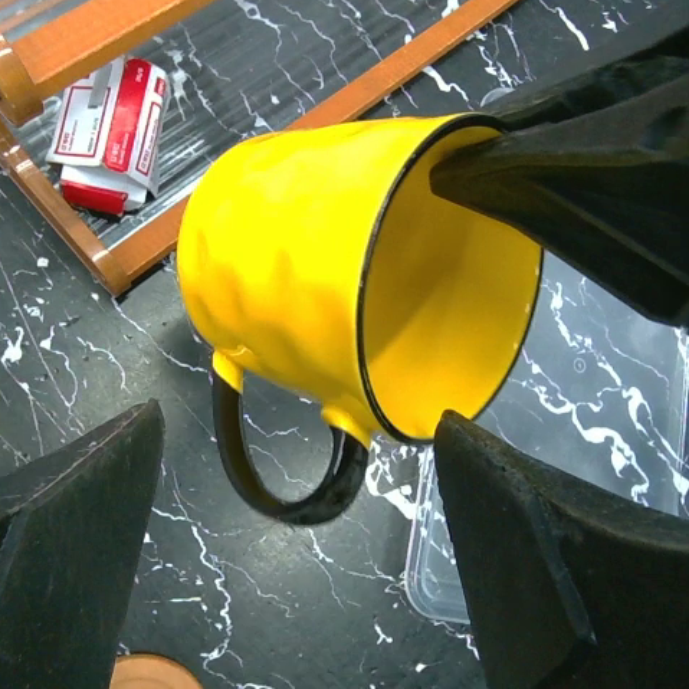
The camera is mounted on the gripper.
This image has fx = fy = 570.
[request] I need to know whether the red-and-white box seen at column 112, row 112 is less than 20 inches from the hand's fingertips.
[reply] yes
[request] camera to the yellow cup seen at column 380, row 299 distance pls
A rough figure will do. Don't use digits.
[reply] eight inches
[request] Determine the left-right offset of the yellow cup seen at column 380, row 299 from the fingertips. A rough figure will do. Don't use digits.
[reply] one inch to the right
